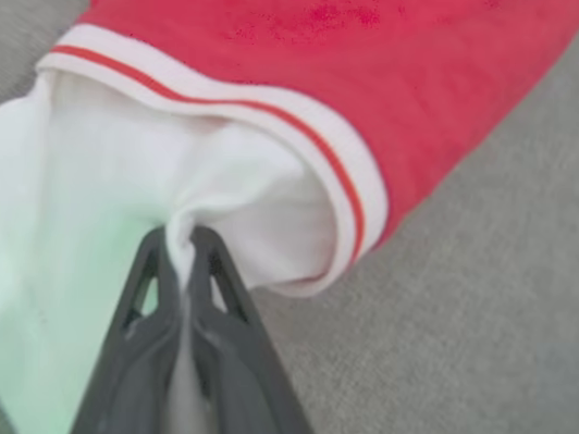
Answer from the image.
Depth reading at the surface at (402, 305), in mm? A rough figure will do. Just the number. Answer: 185
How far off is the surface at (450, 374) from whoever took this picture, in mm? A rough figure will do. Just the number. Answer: 184
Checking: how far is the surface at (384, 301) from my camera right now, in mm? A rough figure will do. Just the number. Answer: 182
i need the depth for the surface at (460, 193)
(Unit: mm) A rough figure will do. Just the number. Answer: 212
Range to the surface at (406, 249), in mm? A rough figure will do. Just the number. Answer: 193
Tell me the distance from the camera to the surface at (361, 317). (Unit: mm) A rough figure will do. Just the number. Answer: 177
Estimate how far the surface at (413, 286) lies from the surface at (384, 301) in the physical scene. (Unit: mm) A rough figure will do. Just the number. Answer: 13
